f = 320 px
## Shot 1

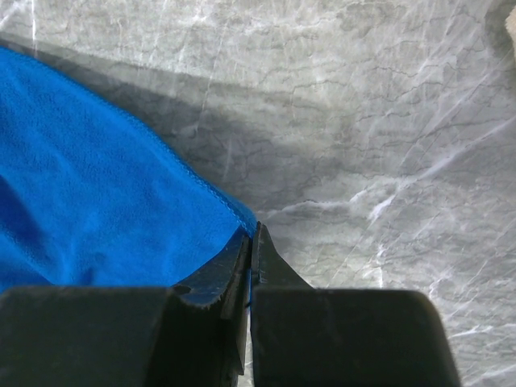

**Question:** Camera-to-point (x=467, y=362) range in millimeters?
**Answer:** 248 mm.

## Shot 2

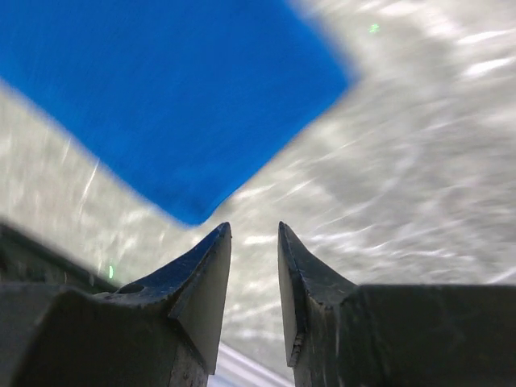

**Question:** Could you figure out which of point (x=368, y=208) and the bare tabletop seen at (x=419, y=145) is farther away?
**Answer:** Point (x=368, y=208).

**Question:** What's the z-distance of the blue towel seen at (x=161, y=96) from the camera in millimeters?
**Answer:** 186 mm.

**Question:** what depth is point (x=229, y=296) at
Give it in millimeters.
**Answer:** 293 mm.

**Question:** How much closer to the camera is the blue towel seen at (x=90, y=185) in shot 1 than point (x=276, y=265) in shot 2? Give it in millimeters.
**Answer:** 57 mm.

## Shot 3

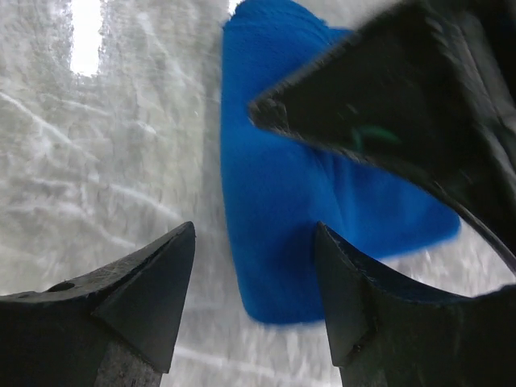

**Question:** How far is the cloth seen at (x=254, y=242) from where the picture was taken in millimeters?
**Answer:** 155 mm.

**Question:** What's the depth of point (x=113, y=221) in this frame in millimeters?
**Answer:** 176 mm.

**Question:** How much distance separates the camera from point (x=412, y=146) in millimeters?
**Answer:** 117 mm.

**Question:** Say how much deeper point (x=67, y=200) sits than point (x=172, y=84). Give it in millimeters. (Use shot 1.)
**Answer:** 42 mm.

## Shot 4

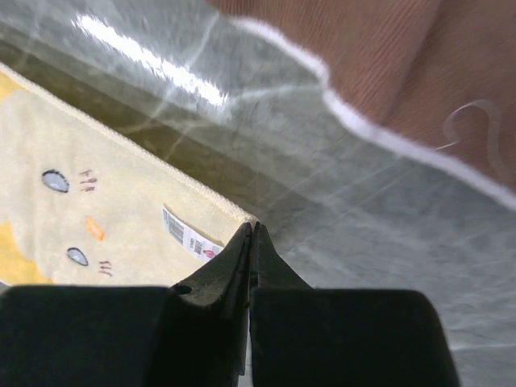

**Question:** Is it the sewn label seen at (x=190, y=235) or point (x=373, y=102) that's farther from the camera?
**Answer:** The sewn label seen at (x=190, y=235).

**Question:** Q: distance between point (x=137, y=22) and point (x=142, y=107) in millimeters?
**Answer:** 44 mm.

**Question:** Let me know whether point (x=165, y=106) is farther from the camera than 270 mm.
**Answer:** Nope.

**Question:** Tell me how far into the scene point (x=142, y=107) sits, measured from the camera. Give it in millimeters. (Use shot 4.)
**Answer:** 181 mm.

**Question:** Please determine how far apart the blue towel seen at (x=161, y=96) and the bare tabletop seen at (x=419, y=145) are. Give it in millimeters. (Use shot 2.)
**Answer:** 155 mm.

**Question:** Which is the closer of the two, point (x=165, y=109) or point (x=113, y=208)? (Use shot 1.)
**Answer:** Point (x=165, y=109).

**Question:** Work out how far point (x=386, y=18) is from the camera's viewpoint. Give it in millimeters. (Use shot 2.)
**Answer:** 152 mm.

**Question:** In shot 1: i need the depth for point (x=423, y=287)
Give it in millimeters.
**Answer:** 216 mm.

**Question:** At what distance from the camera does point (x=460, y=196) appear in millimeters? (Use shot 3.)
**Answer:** 109 mm.

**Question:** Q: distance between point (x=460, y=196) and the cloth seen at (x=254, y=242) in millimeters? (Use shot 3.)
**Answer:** 89 mm.

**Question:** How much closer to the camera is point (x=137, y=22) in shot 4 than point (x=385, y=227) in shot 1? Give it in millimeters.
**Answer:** 37 mm.

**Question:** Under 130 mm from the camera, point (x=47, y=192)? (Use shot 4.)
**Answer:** Nope.

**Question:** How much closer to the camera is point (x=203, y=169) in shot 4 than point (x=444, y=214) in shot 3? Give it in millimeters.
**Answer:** 40 mm.

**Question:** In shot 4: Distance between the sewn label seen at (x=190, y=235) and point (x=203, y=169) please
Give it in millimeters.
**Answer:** 47 mm.

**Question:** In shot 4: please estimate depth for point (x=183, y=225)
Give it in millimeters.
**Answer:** 206 mm.

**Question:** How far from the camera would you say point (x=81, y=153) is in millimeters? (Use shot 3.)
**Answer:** 164 mm.

